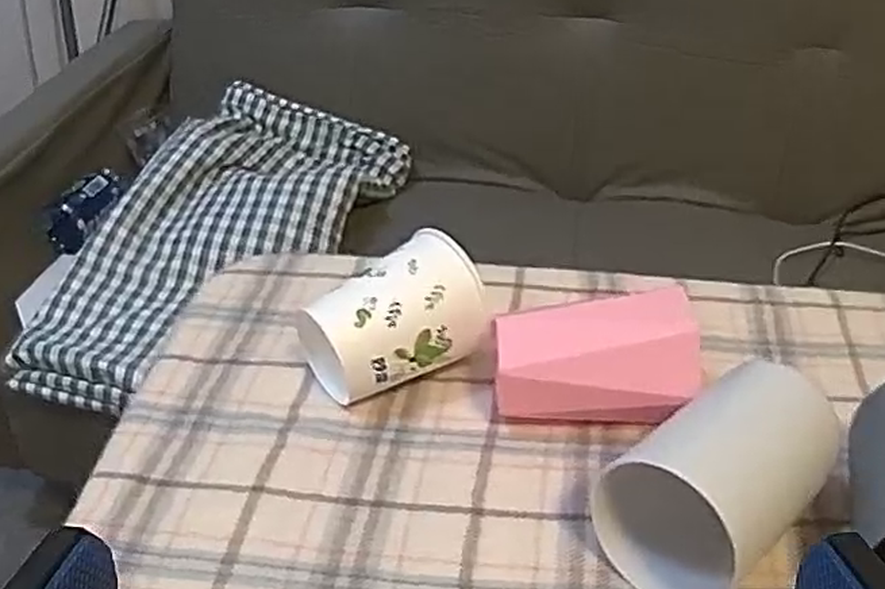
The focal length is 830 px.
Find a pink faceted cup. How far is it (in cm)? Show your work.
Position in the image: (593, 354)
Endpoints: (494, 381), (699, 349)
Apparent size = √((699 - 494)² + (381 - 349)²) = 207 px
True size ≈ 9.8 cm
Depth = focal length × true size / apparent size = 830 × 9.8 / 207 = 39.3 cm
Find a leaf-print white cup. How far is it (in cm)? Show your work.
Position in the image: (392, 318)
Endpoints: (360, 271), (429, 375)
Apparent size = √((429 - 360)² + (375 - 271)²) = 125 px
True size ≈ 6.2 cm
Depth = focal length × true size / apparent size = 830 × 6.2 / 125 = 41.2 cm
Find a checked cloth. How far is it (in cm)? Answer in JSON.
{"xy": [212, 215], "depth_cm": 89.2}
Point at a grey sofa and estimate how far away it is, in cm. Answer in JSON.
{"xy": [564, 80], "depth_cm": 102.9}
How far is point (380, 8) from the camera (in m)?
1.033
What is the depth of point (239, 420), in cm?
40.8
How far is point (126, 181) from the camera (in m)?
1.005
